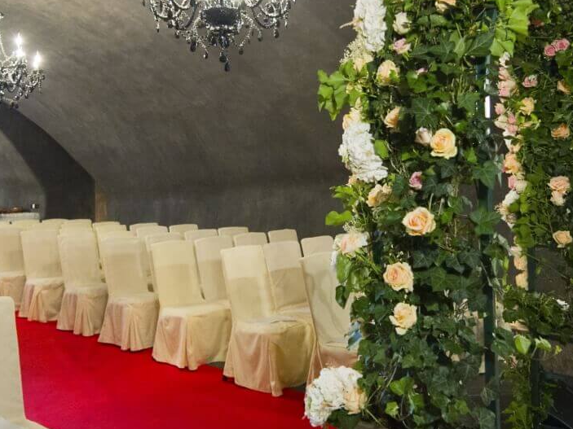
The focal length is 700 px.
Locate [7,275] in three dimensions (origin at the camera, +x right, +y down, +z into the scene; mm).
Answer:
(-3270, 729, 8415)

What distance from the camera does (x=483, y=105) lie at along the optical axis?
2.01 meters

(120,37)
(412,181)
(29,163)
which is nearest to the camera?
(412,181)

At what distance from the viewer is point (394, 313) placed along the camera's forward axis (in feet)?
6.35

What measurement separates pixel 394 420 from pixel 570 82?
1.93 m

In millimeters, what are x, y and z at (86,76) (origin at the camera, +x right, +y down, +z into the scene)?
(-3311, -2313, 11957)

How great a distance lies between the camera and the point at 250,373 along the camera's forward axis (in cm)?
502

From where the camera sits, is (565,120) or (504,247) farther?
(565,120)

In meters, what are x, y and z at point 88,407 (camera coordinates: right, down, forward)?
(-1.32, 1.30, 4.73)

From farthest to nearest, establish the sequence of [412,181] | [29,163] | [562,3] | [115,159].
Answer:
[29,163], [115,159], [562,3], [412,181]

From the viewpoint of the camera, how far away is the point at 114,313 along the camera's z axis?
6.43 meters

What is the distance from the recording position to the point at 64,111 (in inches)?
528

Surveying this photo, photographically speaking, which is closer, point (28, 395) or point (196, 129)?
point (28, 395)

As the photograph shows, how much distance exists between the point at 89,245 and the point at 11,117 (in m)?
9.70

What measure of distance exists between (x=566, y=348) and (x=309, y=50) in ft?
19.8

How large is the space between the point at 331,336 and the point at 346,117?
277 centimetres

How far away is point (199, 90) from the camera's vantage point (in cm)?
1053

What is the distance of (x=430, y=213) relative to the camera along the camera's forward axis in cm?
191

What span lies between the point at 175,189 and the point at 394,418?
35.9ft

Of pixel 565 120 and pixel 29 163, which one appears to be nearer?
pixel 565 120

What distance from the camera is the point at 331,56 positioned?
27.4ft

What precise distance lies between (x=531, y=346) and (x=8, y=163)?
16153mm

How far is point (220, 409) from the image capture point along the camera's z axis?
4.60 metres
